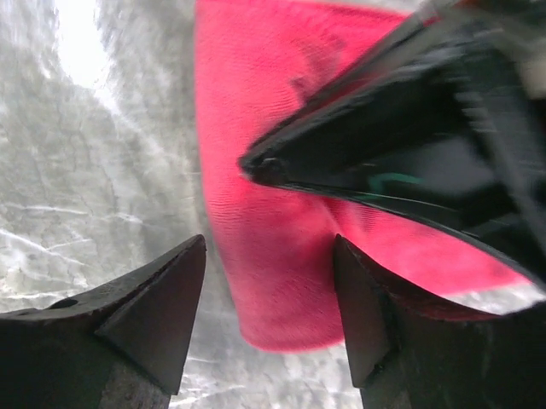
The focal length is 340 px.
How far from the camera would you say the point at [437, 79] is?
[a] 0.09m
[b] 0.05m
a
Which is farther away in this picture, the point at [372, 93] or the point at [285, 100]?
[a] the point at [372, 93]
[b] the point at [285, 100]
b
Do you think the point at [101, 147] or the point at [497, 135] is closer to the camera?
[a] the point at [497, 135]
[b] the point at [101, 147]
a
How far is the point at [116, 209] located from the point at [437, 79]?
[a] 0.08m
[b] 0.04m
[c] 0.14m
c
